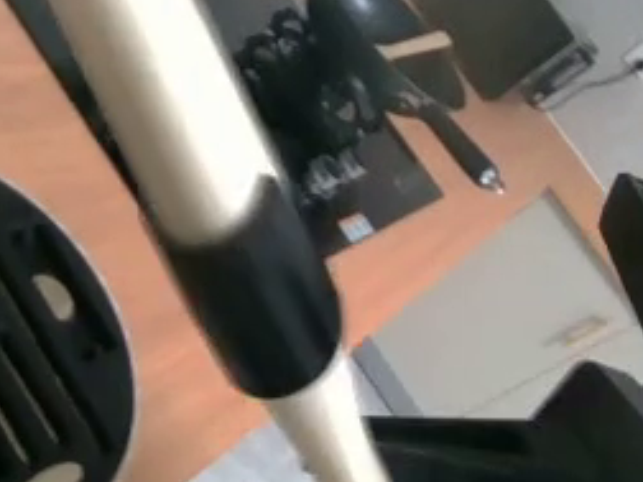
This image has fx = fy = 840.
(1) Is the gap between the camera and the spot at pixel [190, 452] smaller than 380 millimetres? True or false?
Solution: False.
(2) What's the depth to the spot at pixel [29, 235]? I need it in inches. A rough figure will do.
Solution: Estimated at 11 inches.
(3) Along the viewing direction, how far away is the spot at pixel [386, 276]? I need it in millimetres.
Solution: The spot at pixel [386, 276] sits about 1112 millimetres away.
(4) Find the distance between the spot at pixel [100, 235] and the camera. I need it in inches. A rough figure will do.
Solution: I'd say 25 inches.
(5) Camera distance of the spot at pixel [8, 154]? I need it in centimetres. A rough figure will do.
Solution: The spot at pixel [8, 154] sits about 60 centimetres away.
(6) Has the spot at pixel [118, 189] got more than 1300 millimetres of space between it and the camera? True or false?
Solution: False.
